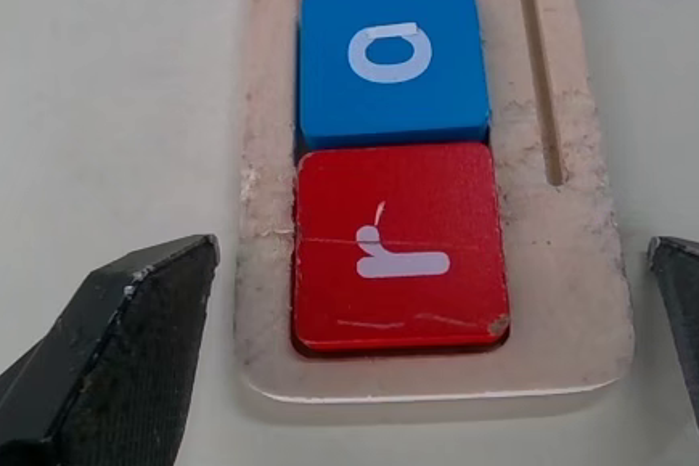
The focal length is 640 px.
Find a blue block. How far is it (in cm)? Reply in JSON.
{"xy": [392, 53], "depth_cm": 10.2}
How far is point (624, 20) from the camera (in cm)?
11.3
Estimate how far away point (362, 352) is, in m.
0.090
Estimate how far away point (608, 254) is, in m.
0.094
